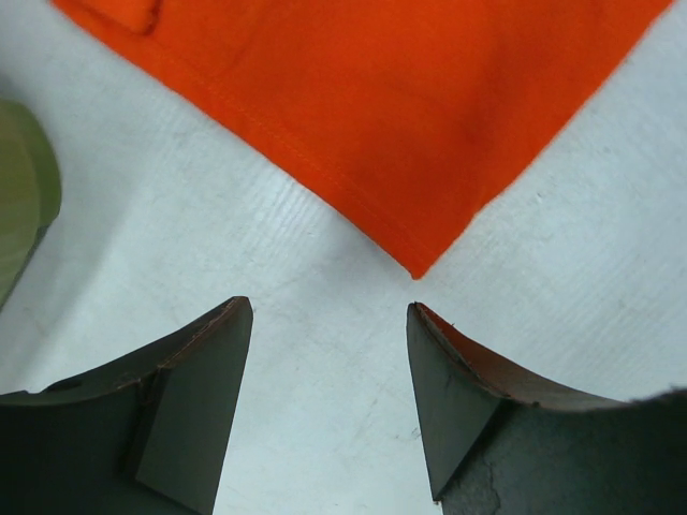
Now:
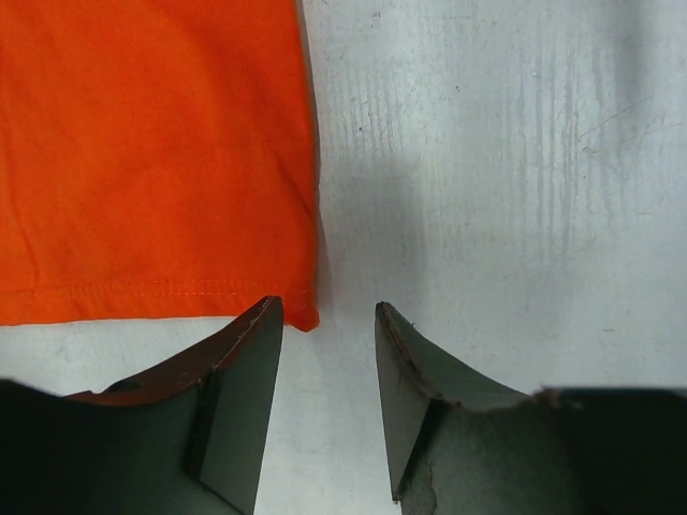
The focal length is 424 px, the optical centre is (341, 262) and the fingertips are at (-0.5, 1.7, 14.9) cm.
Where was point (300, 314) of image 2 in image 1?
[416, 265]
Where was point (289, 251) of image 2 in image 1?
[440, 223]
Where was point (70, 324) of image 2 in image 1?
[216, 125]
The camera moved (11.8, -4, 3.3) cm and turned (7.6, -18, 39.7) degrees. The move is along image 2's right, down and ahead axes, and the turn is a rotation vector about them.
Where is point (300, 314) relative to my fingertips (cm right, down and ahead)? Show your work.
Same point in image 1: (416, 265)
Lens distortion: small
Without the rotation = (416, 265) rotated by (-7.6, 18, -39.7) degrees = (558, 218)
Disparity in x = 558 - 300 = 258 px
Pixels from centre = 558 - 341 = 217 px
Depth = (focal length * move right - pixels from centre * move ahead) / disparity = (424 * 11.8 - 217 * 3.3) / 258 = (5003.2 - 716.1) / 258 = 4287.1 / 258 = 16.6 cm
Right of the camera = (x - centre x) * depth / focal length = (300 - 341) * 16.6 / 424 = -1.6 cm
Down from the camera = (y - centre y) * depth / focal length = (314 - 262) * 16.6 / 424 = 2.0 cm
From the fingertips = (right, down, depth) - fingertips = (-1.6, 2.0, 16.6) - (-0.5, 1.7, 14.9) = (-1.1, 0.3, 1.7) cm
If I closed now, would that point be between the fingertips? maybe
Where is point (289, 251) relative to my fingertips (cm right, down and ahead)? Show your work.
Same point in image 1: (440, 223)
Lens distortion: small
Without the rotation = (440, 223) rotated by (-7.6, 18, -39.7) degrees = (547, 167)
Disparity in x = 547 - 289 = 258 px
Pixels from centre = 547 - 341 = 206 px
Depth = (focal length * move right - pixels from centre * move ahead) / disparity = (424 * 11.8 - 206 * 3.3) / 258 = (5003.2 - 679.8) / 258 = 4323.4 / 258 = 16.8 cm
Right of the camera = (x - centre x) * depth / focal length = (289 - 341) * 16.8 / 424 = -2.1 cm
Down from the camera = (y - centre y) * depth / focal length = (251 - 262) * 16.8 / 424 = -0.4 cm
From the fingertips = (right, down, depth) - fingertips = (-2.1, -0.4, 16.8) - (-0.5, 1.7, 14.9) = (-1.6, -2.1, 1.9) cm
If I closed now, would that point be between the fingertips? no
